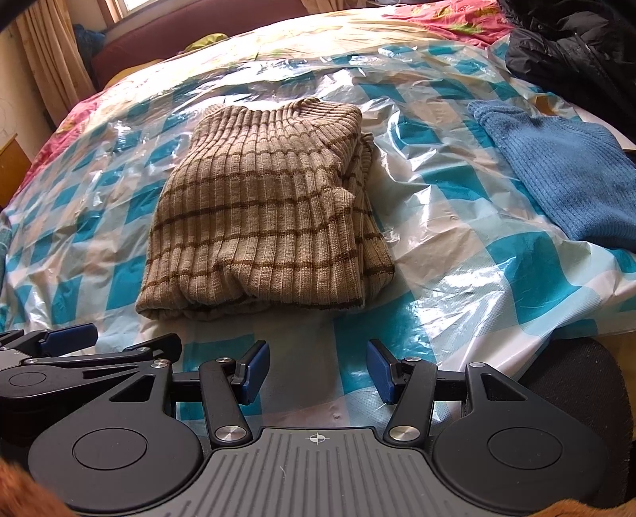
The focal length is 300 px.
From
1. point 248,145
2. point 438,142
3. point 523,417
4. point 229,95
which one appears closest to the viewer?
point 523,417

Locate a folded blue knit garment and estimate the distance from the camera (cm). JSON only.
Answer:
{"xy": [555, 167], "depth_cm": 20.0}

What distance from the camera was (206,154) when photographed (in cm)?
23.1

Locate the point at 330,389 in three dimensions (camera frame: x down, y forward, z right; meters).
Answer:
(0.067, 0.165, 0.007)

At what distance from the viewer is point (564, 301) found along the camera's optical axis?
0.131 meters

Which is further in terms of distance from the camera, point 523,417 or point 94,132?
point 94,132

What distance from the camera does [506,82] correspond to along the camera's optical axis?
1.106 feet

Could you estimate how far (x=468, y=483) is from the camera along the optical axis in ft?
0.129

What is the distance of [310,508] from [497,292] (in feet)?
0.493

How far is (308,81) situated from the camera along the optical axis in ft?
1.291

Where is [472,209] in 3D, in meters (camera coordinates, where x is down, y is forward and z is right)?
(-0.048, 0.193, 0.113)

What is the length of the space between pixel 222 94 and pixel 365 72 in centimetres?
24.6

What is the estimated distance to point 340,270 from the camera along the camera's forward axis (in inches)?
6.66

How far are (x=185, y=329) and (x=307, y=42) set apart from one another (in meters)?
0.750

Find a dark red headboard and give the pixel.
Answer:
[190,28]

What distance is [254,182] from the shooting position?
207mm

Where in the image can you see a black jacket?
(576, 44)

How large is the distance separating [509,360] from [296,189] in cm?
17.1

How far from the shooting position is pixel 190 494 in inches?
1.51

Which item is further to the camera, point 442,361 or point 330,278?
point 330,278
